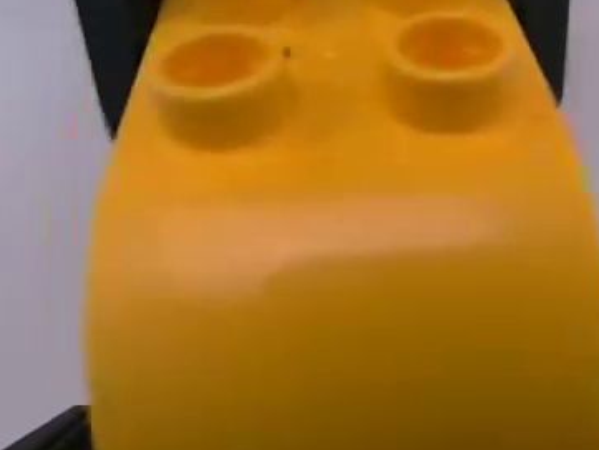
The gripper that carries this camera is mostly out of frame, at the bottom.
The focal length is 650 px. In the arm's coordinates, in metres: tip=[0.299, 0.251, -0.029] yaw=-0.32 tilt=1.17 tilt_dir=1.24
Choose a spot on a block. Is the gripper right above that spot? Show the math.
Block: at (354, 359)
Spot straight below the gripper: (376, 438)
Gap right in the picture ≈ -0.003 m
Gap up in the picture ≈ -0.017 m, ignoring height (the point only appears above the landing spot because of the viewpoint)
Picture right, in the arm's axes = (cos(yaw), sin(yaw)) = (cos(-0.32), sin(-0.32)) = (0.949, -0.315)
Picture up, in the arm's axes = (-sin(yaw), cos(yaw)) = (0.315, 0.949)
Move = gap right * picture right + gap up * picture up = -0.003 * (0.949, -0.315) + (-0.017) * (0.315, 0.949) = (-0.008, -0.015) m
New position = tip + move = (0.299, 0.251) + (-0.008, -0.015) = (0.291, 0.236) m
Distance to move = sqrt((-0.008)^2 + (-0.015)^2) = 0.017 m
Lined up (within 0.02 m)? 0.017 < 0.02, so yes
